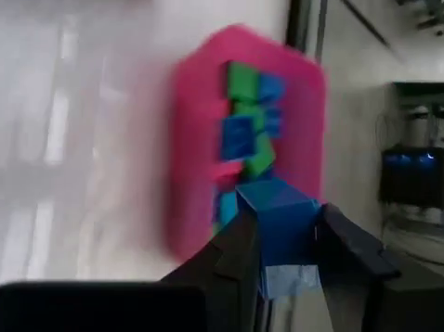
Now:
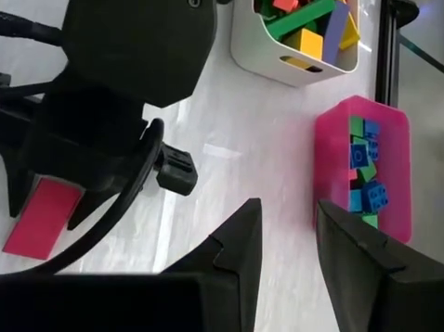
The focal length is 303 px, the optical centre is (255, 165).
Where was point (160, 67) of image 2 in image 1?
moved
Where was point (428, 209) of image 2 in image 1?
[340, 166]
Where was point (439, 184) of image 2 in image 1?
[352, 141]
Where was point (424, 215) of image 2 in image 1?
[336, 172]
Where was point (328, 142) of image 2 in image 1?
[189, 110]
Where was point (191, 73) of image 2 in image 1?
moved
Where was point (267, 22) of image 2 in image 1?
out of view
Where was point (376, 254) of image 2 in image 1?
on the gripper
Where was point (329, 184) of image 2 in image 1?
[187, 186]
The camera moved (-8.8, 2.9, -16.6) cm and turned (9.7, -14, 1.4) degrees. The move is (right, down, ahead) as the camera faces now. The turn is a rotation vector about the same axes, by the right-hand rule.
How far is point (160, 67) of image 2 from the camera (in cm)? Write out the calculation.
Match in image 1: it moved, so can't triangulate
Depth by eye ≈ 12.7 cm
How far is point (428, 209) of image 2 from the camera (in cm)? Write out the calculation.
Match in image 1: (340, 166)
Lens distortion: small
With the camera's turn undone = (340, 166) rotated by (-9.7, 14, -1.4) degrees = (431, 218)
Parallax in y = 218 − 209 = 9 px, too small to triangulate
Depth by eye ≈ 202.1 cm
